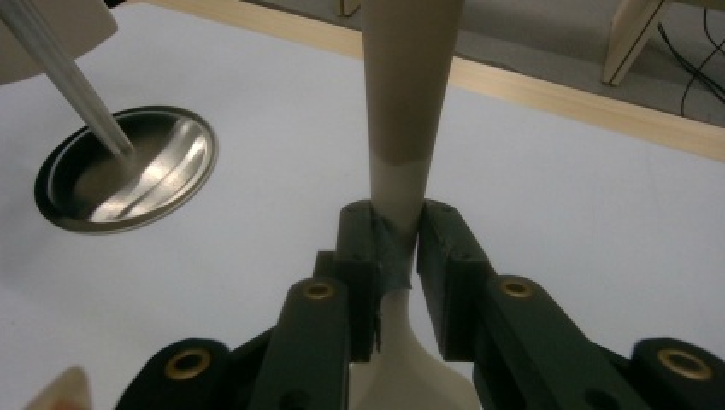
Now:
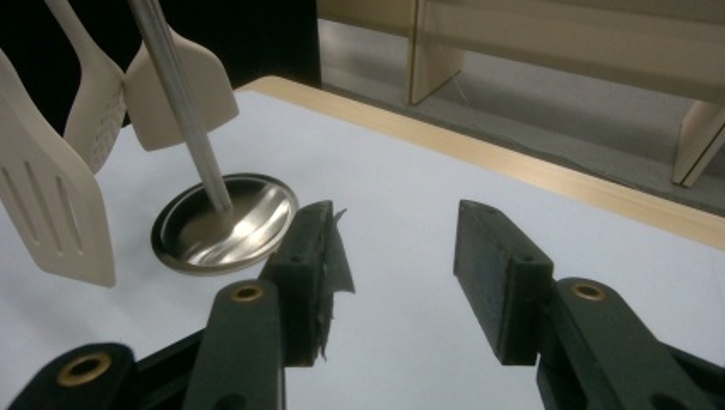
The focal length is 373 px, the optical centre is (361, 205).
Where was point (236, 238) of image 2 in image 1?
[146, 185]
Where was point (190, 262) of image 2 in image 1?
[91, 219]
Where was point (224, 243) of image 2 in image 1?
[132, 193]
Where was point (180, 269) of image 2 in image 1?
[79, 229]
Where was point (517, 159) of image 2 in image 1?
[458, 65]
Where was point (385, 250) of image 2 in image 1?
[322, 179]
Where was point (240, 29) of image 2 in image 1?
out of view
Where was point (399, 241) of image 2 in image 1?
[336, 168]
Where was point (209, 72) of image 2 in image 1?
out of view
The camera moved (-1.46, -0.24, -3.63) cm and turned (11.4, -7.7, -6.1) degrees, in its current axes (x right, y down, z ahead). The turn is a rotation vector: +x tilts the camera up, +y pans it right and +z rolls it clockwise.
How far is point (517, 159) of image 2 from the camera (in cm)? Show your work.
In image 1: (458, 65)
Lens distortion: small
With the camera's turn undone = (458, 65) rotated by (-11.4, 7.7, 6.1) degrees = (518, 154)
Disparity in y = 154 − 159 = -5 px, too small to triangulate
Estimated depth ≈ 47.7 cm
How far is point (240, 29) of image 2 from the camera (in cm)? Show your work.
In image 1: out of view, so can't triangulate
Estimated depth ≈ 130.0 cm
